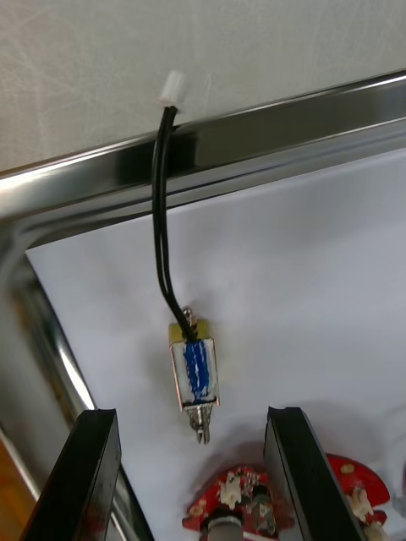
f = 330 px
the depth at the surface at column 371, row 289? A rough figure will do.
13 centimetres
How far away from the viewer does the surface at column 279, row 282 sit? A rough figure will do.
13 centimetres
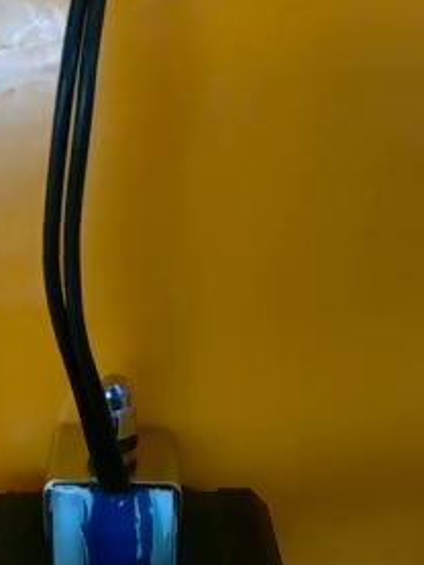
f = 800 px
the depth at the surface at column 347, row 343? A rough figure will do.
11 centimetres
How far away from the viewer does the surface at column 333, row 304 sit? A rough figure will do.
11 centimetres
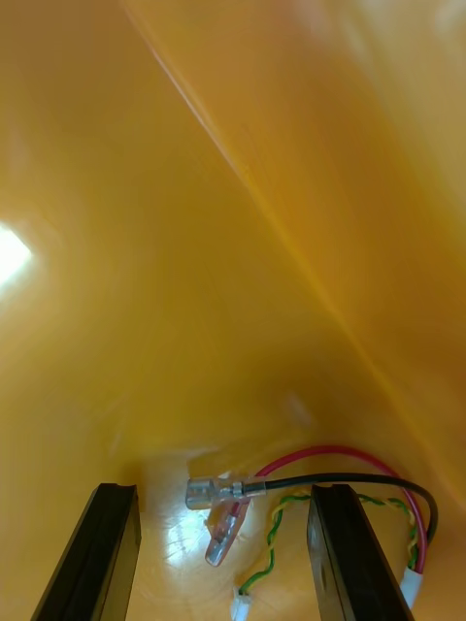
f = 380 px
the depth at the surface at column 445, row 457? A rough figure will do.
11 centimetres
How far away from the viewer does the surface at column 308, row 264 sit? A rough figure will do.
9 centimetres
